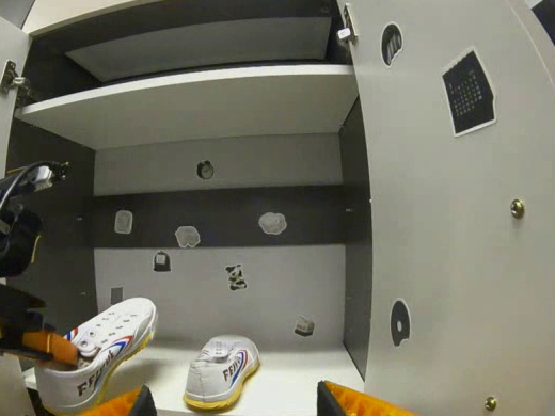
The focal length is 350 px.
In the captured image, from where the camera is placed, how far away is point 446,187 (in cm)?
18.5

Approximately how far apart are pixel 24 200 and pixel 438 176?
1.760ft

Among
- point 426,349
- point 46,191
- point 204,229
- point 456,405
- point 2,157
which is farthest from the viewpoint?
point 204,229

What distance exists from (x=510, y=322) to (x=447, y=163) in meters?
0.11

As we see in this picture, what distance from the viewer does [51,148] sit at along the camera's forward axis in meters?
0.49

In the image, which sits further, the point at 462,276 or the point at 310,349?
the point at 310,349

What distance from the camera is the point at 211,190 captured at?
2.127ft

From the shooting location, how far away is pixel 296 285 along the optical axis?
2.051 feet

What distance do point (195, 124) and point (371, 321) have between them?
459 millimetres

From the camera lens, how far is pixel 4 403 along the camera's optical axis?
273 millimetres

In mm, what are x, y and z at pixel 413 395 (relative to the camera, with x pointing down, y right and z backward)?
(149, 105, -196)

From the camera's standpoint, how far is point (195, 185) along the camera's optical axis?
0.65 m

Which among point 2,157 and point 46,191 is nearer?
point 2,157

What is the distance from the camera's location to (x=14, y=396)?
0.975ft

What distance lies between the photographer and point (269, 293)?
24.55 inches

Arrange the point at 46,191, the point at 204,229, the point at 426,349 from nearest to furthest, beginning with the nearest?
the point at 426,349 → the point at 46,191 → the point at 204,229

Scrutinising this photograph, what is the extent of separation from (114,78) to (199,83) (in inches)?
14.85

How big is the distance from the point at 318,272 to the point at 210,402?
357mm

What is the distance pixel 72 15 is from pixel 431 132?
548 mm

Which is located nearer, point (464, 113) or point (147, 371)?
point (464, 113)

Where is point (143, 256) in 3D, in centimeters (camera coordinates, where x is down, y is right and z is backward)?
(10.9, -26.6, -63.0)

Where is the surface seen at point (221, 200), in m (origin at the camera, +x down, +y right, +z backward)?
(-0.018, -0.108, -0.646)

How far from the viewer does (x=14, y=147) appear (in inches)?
15.45
